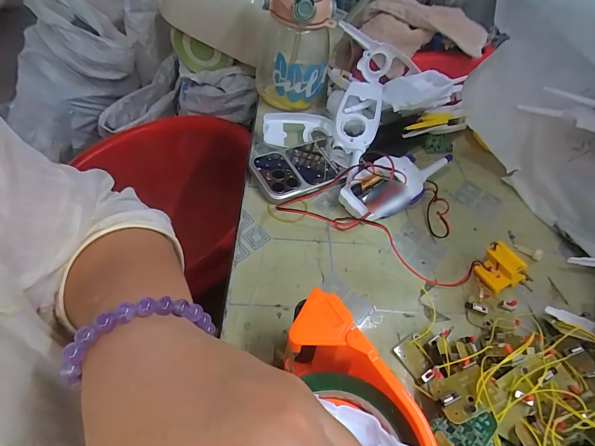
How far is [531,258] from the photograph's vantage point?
376 mm

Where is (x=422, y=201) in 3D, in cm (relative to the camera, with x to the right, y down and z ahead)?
(15.8, -2.7, 42.9)

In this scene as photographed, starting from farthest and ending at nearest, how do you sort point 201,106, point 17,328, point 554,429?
point 201,106 → point 554,429 → point 17,328

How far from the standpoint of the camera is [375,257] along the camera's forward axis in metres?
0.366

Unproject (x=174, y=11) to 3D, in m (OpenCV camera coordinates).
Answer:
(-0.273, -0.469, 0.754)

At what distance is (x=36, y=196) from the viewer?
20.4 cm

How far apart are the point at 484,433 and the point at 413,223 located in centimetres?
22.2

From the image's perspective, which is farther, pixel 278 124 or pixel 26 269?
pixel 278 124

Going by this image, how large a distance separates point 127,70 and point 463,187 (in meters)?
0.919

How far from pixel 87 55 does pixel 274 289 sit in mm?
945

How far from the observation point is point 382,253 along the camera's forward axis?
37.0cm

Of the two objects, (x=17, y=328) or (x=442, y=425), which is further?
(x=442, y=425)

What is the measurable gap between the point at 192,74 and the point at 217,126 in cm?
13.4

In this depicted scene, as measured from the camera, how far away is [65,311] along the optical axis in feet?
0.775

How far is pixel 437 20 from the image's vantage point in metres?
0.503

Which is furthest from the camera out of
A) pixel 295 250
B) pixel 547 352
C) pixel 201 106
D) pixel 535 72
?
pixel 201 106

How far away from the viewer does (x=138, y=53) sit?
93.7 centimetres

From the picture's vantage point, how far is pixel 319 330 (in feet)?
0.737

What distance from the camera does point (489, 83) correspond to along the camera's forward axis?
0.433 m

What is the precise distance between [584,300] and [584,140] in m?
0.221

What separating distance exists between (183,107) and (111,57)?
0.316 m

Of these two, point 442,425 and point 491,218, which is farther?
point 491,218

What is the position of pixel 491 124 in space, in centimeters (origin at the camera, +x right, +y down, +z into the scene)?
(27.3, -13.9, 48.1)
